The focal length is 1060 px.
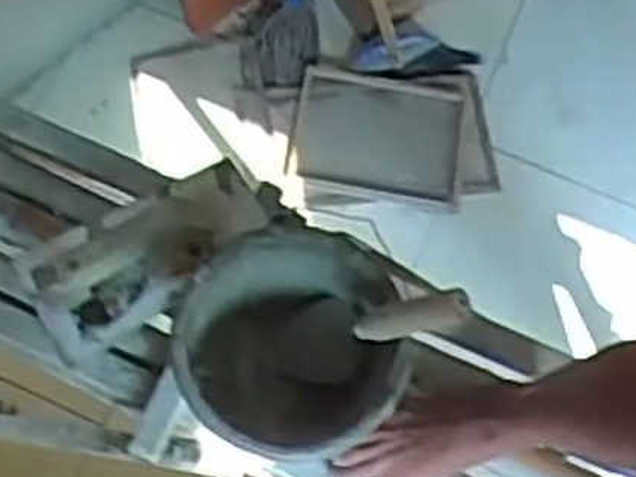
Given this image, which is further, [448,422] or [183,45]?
[183,45]

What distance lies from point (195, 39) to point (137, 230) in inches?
51.37

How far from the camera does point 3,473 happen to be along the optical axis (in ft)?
6.62

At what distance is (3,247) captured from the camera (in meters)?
1.20

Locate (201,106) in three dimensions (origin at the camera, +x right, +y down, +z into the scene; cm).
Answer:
(-26.0, -29.5, 234.0)

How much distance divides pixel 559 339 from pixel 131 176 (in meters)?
1.42

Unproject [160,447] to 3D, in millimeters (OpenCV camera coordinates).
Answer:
(-172, 227, 1156)

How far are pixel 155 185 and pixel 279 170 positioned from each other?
116.4cm

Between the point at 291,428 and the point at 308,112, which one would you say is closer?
the point at 291,428

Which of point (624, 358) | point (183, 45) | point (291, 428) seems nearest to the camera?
point (624, 358)

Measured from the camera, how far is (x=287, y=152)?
236.4cm

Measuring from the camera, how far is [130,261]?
1156 mm

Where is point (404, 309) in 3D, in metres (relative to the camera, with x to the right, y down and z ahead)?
(0.082, 0.067, 1.028)

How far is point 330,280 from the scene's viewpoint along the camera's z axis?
3.691 ft

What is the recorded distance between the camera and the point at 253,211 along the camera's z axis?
1207 millimetres

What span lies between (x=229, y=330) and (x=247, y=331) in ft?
0.07

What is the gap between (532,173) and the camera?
98.67 inches

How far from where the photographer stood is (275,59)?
7.680 ft

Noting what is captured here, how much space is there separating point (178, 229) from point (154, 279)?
0.228ft

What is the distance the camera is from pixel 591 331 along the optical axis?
2378mm

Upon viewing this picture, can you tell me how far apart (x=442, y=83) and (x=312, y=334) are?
1.35 metres

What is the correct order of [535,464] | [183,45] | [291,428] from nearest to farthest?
1. [291,428]
2. [535,464]
3. [183,45]

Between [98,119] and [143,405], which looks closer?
[143,405]
